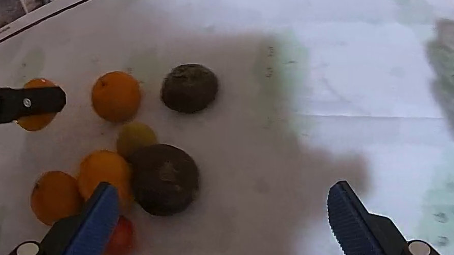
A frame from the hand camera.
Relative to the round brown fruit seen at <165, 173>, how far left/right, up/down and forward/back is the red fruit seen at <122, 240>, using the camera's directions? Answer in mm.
Left by 25 millimetres / down by 39 millimetres / back by 12 millimetres.
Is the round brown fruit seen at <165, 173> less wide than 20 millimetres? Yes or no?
No.
